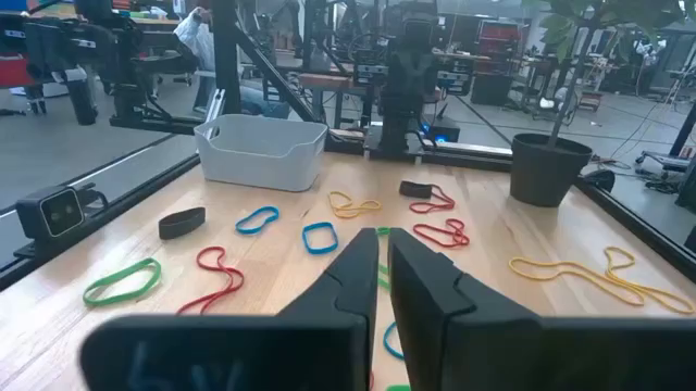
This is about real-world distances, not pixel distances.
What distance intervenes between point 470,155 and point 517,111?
3396 mm

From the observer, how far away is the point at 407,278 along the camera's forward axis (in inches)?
3.38

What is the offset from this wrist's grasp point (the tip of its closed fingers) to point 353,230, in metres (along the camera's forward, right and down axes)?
(0.353, 0.000, 0.029)

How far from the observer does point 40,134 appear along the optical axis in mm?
3295

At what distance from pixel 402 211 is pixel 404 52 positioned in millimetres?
247

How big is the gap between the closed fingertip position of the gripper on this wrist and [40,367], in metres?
0.29

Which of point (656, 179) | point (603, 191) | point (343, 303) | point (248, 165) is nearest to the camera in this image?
point (343, 303)

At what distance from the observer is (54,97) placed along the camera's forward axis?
14.296 ft

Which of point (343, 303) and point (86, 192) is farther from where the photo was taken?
point (86, 192)

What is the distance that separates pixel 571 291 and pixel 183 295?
400mm

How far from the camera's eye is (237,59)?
70.7 centimetres

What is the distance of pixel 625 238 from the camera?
50.6 cm

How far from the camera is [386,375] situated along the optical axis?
0.27 metres

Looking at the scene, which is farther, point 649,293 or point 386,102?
point 386,102

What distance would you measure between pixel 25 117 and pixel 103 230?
15.166ft

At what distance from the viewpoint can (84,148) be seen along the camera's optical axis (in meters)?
3.04

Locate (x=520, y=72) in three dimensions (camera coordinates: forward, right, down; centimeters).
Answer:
(355.7, 176.3, -123.3)

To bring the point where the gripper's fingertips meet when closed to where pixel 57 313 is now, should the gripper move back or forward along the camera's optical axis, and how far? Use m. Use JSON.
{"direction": "forward", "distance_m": 0.188}

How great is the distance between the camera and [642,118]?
3277 mm

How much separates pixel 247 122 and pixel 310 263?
36.1cm

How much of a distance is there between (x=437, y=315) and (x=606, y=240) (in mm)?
553

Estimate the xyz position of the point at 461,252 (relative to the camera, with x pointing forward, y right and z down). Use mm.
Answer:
(436, 143, 72)

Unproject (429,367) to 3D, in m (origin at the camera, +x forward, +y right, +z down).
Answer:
(0.073, 0.017, 0.036)

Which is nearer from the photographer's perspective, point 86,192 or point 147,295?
point 147,295

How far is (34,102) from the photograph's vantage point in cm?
408.6

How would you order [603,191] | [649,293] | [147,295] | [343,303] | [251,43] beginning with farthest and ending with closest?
[251,43] → [603,191] → [649,293] → [147,295] → [343,303]

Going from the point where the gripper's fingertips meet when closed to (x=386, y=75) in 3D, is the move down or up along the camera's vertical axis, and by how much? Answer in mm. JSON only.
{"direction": "up", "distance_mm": 208}
